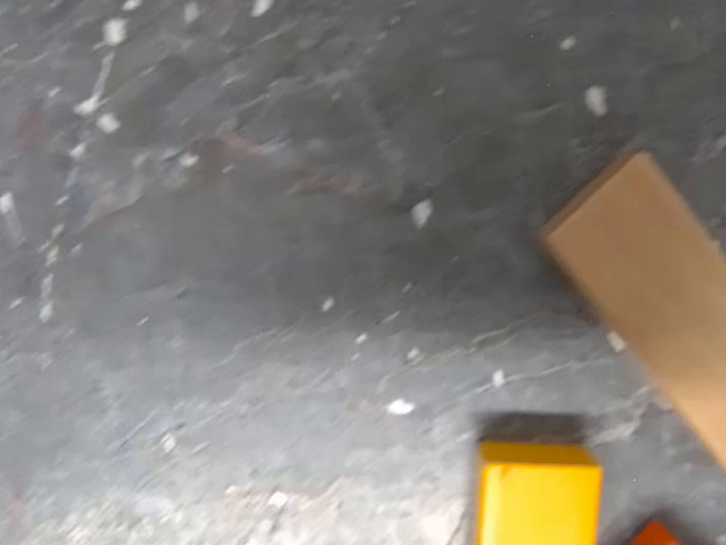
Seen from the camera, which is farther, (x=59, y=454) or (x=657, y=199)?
(x=59, y=454)

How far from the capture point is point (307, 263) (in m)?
0.177

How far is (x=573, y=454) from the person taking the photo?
172 mm

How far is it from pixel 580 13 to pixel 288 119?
76mm

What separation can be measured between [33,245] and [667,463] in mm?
174

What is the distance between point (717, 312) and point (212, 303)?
125 mm

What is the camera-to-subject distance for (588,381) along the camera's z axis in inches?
7.01

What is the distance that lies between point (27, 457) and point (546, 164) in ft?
0.500

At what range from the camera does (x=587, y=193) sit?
0.162 metres

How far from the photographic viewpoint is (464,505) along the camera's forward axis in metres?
0.183

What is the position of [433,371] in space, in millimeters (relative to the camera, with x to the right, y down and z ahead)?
(19, 24, 179)

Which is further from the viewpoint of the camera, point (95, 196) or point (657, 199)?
point (95, 196)

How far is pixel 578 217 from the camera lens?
0.159 meters

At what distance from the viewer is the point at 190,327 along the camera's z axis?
0.591 feet

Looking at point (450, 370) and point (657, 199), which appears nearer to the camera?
point (657, 199)

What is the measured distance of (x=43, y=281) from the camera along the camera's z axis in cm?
18.1

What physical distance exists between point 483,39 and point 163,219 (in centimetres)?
9.0

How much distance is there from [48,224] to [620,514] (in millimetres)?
166

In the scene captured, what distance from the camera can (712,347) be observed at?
16.1cm

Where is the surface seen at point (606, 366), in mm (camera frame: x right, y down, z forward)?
(65, 23, 177)

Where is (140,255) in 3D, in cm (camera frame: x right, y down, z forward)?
(-5.5, -0.4, 17.9)
